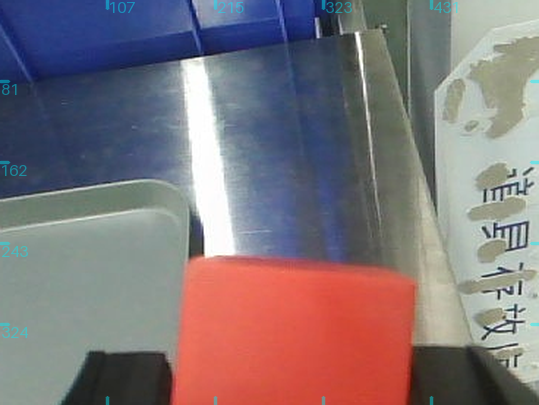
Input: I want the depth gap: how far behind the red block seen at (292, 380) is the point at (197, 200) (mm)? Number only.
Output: 324
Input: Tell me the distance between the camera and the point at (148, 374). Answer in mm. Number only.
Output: 103
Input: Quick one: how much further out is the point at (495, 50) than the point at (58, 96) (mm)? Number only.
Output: 243
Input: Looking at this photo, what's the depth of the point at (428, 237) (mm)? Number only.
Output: 371
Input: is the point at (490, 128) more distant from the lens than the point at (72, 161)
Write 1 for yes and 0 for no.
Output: 1
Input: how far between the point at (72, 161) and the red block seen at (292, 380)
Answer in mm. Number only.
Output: 399
